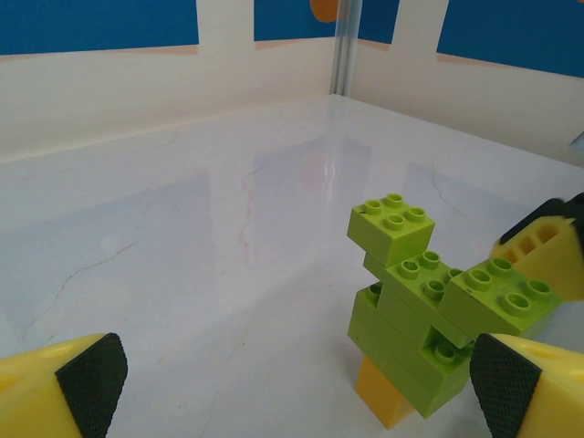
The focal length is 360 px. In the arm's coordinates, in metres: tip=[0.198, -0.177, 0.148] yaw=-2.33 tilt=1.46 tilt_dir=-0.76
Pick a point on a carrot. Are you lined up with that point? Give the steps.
Carrot: at (415, 319)
Spot straight below the gripper: below the picture
Offset right in the picture: about 0.059 m
Offset up in the picture: about 0.057 m
Picture right, in the arm's axes = (cos(yaw), sin(yaw)) = (cos(-2.33), sin(-2.33)) = (-0.688, -0.725)
Picture up, in the arm's axes = (-sin(yaw), cos(yaw)) = (0.725, -0.688)
Move = offset right * picture right + offset up * picture up = 0.059 * (-0.688, -0.725) + 0.057 * (0.725, -0.688) = (0.001, -0.082) m
Target = tip + move = (0.198, -0.177) + (0.001, -0.082) = (0.199, -0.259) m
Distance to move = sqrt(0.001^2 + (-0.082)^2) = 0.082 m
Lined up (within 0.02 m)? 0.082 >= 0.02, so no
